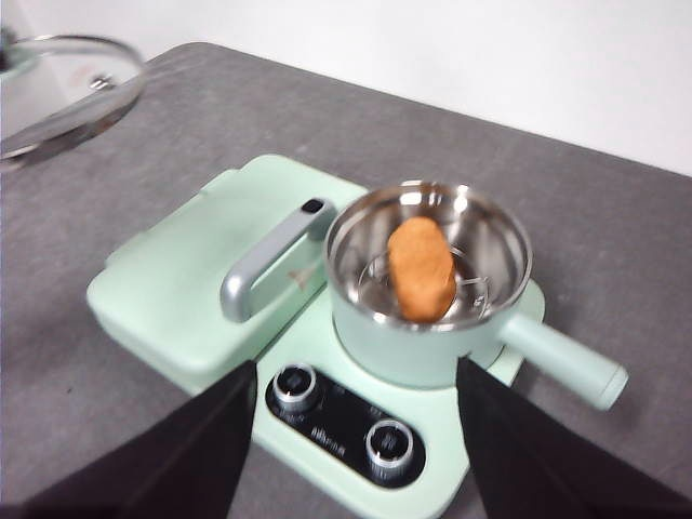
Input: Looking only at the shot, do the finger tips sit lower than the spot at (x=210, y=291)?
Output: yes
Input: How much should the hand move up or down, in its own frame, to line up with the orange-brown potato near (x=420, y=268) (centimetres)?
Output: down 6.7 centimetres
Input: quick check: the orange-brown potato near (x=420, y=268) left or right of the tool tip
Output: right
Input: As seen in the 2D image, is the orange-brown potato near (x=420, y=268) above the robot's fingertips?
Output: yes
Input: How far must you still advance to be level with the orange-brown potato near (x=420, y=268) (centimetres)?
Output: 23.1 centimetres
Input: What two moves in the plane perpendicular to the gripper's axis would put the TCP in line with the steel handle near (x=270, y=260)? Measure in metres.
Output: left 0.068 metres; down 0.072 metres
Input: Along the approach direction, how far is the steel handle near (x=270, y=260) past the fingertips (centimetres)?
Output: 26.3 centimetres
